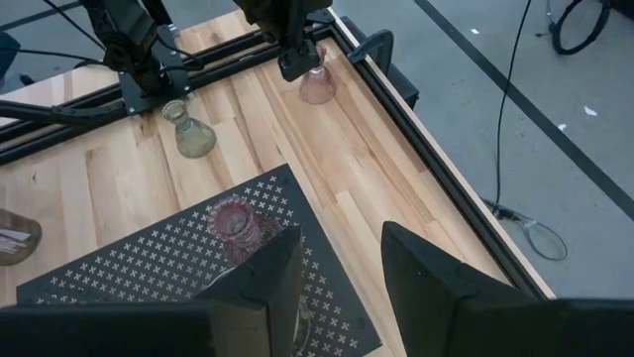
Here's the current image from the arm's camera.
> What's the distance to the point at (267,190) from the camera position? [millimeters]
around 368 millimeters
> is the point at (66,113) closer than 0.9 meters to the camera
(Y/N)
Y
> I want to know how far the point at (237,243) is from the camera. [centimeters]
around 27.2 centimeters
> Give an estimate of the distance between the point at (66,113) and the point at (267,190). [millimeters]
around 446 millimeters
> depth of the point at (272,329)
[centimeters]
around 6.3 centimeters
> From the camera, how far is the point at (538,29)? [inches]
around 70.6 inches
